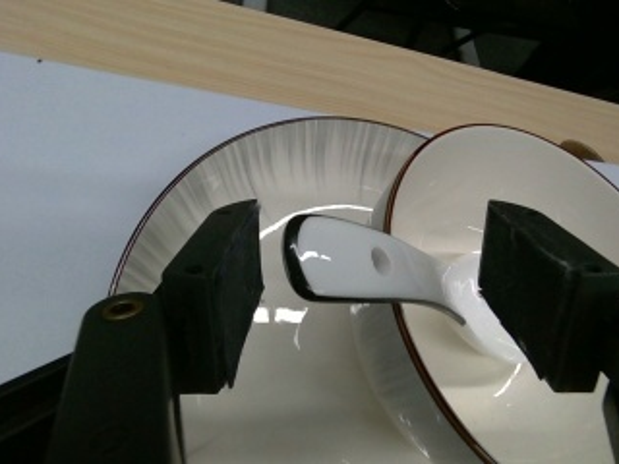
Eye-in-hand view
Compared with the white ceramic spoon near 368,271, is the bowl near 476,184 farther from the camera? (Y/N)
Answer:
Y.
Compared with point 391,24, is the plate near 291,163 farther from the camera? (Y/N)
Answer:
N.
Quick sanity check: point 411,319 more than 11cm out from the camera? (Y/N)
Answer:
Y.
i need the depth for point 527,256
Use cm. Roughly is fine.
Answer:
Approx. 9cm.
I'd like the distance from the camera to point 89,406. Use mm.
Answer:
Approx. 54mm.
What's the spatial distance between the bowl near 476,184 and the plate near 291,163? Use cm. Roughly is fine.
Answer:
Approx. 8cm.
